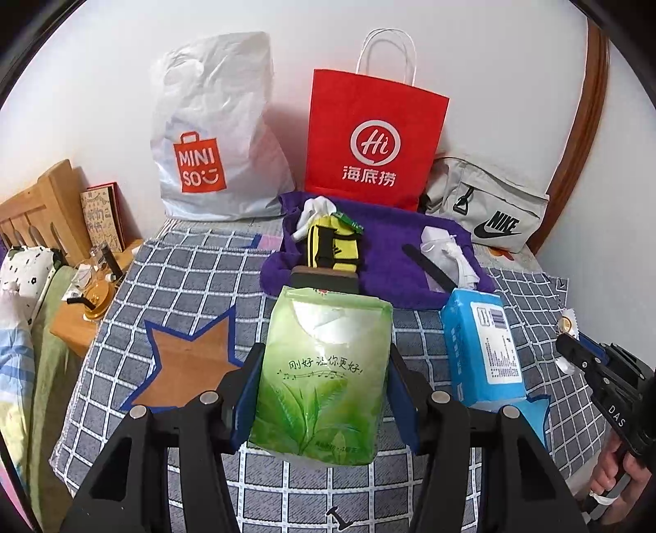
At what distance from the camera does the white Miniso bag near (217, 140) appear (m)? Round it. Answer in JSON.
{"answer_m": 0.29}
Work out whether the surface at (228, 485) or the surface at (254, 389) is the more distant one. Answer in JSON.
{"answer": "surface at (228, 485)"}
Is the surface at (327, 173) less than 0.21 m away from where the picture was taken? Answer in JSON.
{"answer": false}
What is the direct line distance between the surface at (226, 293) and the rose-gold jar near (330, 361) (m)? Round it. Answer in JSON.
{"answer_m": null}
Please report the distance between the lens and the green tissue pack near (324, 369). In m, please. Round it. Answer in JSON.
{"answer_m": 0.10}
